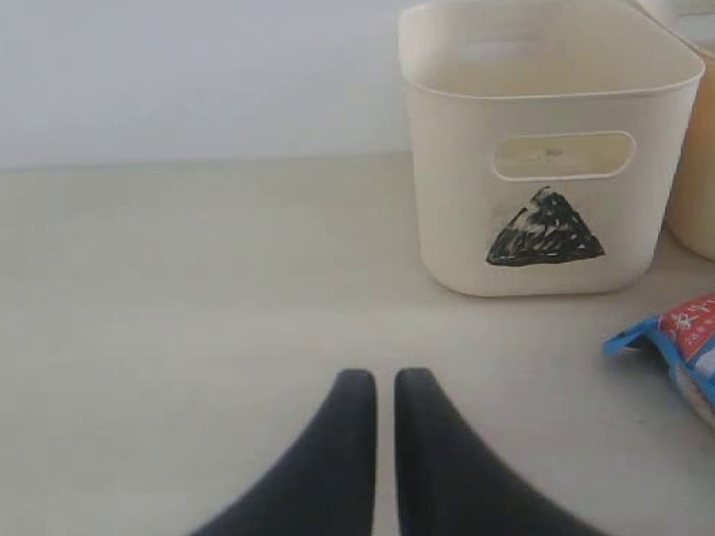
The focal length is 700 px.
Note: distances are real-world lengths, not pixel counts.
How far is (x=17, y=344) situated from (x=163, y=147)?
28.5cm

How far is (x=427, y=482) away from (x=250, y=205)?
0.533 meters

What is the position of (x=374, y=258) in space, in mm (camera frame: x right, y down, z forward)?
(13, -7, 516)

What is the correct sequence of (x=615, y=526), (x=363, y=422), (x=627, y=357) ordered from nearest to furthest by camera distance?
(x=363, y=422)
(x=615, y=526)
(x=627, y=357)

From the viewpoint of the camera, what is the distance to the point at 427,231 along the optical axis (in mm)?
456

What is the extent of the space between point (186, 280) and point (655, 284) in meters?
0.325

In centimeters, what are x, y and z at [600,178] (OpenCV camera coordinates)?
(13.9, -5.1, 39.8)

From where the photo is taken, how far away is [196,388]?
0.407 metres

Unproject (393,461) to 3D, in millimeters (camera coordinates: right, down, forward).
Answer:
(5, 29, 107)

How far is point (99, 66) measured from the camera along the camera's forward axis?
0.639 meters

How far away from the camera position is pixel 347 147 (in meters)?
0.677

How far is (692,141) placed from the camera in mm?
444

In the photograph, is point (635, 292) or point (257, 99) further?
point (257, 99)

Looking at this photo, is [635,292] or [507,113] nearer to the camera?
[507,113]

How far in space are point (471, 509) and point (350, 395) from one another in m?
0.041

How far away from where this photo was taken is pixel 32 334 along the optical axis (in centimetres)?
45.8

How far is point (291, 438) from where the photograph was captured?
37.0 cm

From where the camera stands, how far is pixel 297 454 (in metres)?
0.087

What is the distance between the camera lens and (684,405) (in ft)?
1.218

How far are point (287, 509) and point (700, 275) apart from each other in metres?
0.469

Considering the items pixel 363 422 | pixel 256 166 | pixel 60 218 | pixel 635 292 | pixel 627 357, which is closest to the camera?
pixel 363 422

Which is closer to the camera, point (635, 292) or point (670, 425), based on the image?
point (670, 425)

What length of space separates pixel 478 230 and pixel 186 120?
35.4cm
